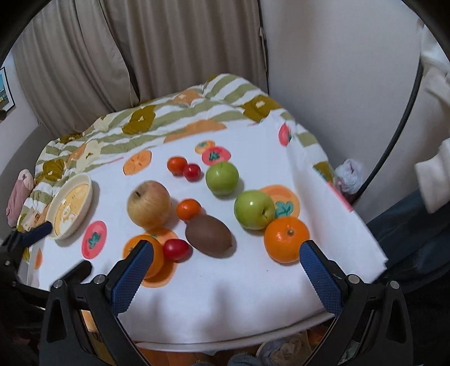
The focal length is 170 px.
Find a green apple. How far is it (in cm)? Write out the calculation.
Position in the image: (253, 206)
Edge pixels: (234, 210), (274, 210)
Span in pixels = 274 - 234 = 40 px
Real span ~ 5.3 cm
Distance from the camera = focal length * real span / span in pixels = 170 * 5.3 / 40 = 22.5 cm
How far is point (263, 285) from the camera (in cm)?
18.9
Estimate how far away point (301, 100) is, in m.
0.872
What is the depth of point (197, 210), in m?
0.244
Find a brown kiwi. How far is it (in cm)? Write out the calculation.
Position in the image: (207, 233)
Edge pixels: (188, 221), (229, 248)
Span in pixels = sqrt((229 - 188)**2 + (248 - 221)**2) = 49 px
Real span ~ 6.4 cm
Distance from the camera = focal length * real span / span in pixels = 170 * 6.4 / 49 = 22.2 cm
